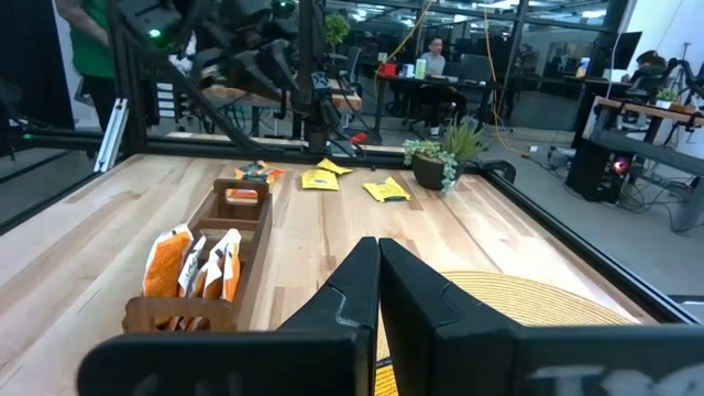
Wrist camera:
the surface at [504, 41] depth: 4.399 m
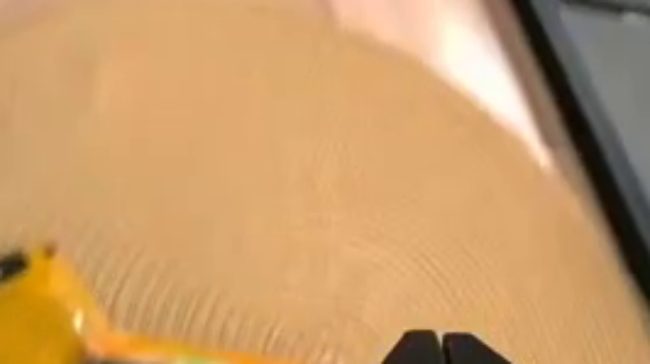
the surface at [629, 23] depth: 2.392 m
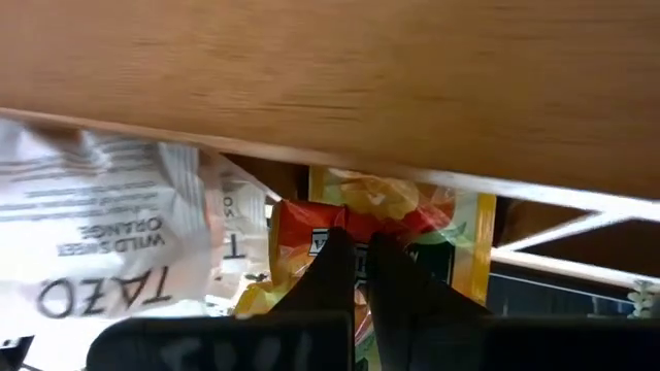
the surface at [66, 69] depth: 0.080 m
